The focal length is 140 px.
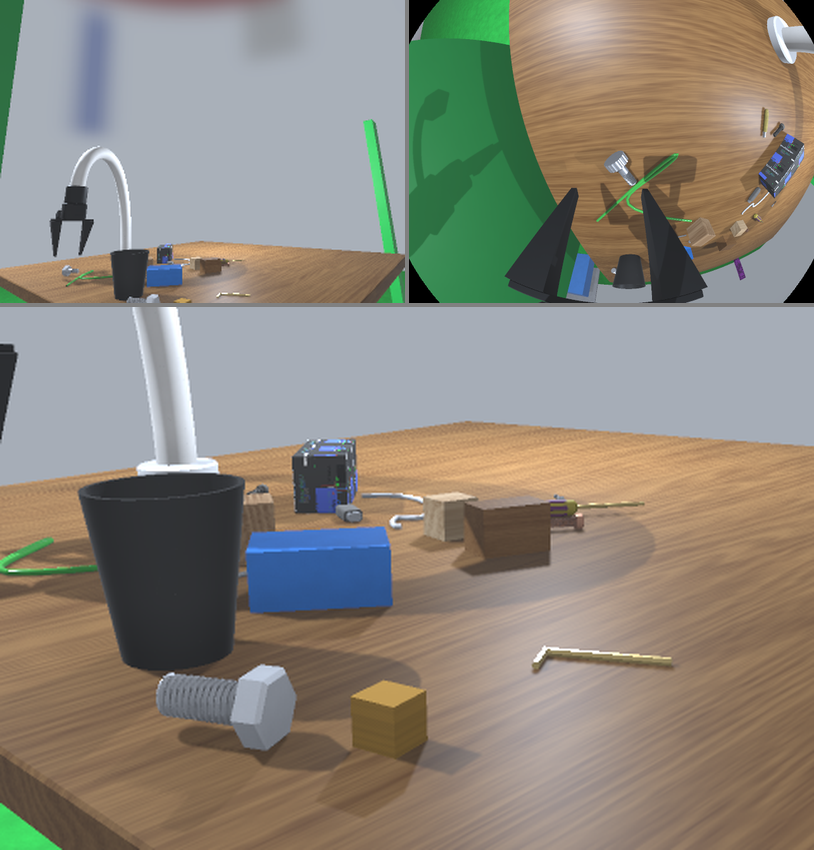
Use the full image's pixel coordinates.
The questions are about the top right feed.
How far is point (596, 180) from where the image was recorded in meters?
0.21

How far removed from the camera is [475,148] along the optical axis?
0.24 m

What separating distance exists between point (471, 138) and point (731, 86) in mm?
516

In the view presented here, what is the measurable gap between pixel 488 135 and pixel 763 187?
71.7 cm

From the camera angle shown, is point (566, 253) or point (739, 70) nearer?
point (739, 70)

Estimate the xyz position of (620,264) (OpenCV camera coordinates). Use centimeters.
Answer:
(2.4, 30.0, 29.6)

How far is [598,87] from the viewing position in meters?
0.15

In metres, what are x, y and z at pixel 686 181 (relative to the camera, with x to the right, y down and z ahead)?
(0.115, 0.045, 0.195)

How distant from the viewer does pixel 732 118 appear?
14.5 centimetres

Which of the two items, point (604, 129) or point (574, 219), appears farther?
point (574, 219)

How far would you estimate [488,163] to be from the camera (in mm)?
279

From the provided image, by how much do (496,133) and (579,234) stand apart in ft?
1.17

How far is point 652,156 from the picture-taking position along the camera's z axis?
182 mm

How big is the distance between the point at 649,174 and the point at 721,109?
13.5 centimetres

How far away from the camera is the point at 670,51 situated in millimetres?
123

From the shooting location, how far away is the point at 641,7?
10.0 centimetres
